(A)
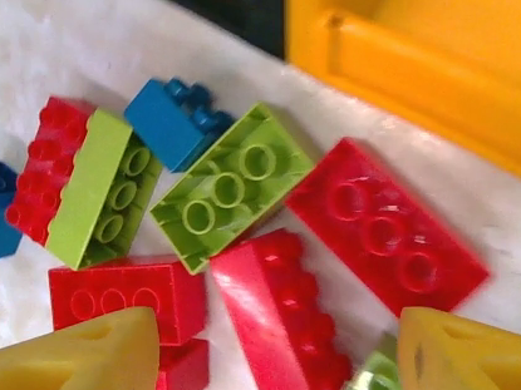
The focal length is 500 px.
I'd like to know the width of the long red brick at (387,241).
1.3 in.
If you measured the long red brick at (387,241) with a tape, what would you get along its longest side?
2.4 in.
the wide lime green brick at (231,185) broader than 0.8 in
Yes.
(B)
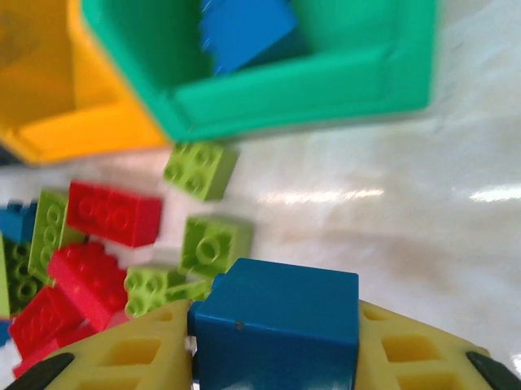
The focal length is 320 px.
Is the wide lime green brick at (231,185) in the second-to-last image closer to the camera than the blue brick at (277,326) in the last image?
No.
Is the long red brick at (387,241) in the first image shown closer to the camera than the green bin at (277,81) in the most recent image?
No.
